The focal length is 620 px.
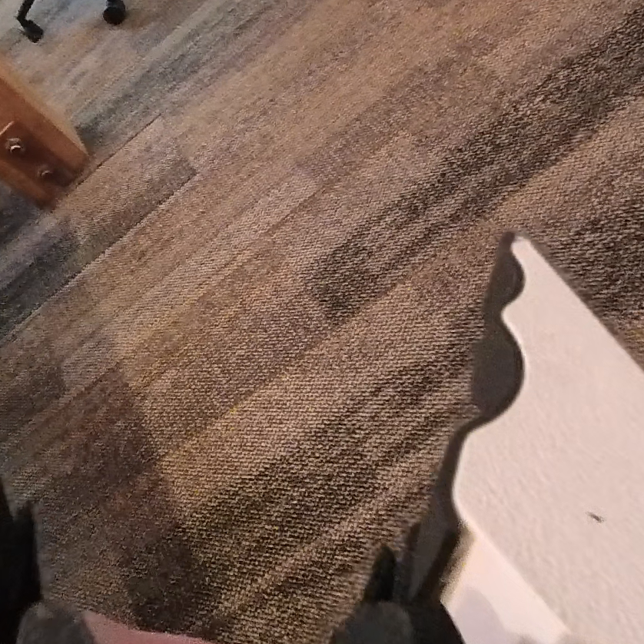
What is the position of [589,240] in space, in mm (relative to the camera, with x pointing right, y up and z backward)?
(348, 113, -901)

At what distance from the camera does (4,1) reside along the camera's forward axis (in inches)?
80.72

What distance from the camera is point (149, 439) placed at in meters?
1.04

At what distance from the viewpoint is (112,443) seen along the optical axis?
106.5 cm

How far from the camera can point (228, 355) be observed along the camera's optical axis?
104.6cm

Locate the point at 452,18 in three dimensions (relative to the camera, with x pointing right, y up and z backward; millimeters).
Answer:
(227, 558, -1157)

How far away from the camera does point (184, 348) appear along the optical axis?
42.77 inches

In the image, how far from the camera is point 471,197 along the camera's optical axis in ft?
3.26

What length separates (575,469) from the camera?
3.21 inches

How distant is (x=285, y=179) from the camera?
3.792 ft

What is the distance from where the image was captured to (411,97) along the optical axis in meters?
1.12

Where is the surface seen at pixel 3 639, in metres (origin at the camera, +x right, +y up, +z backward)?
(-0.423, -0.417, -0.780)
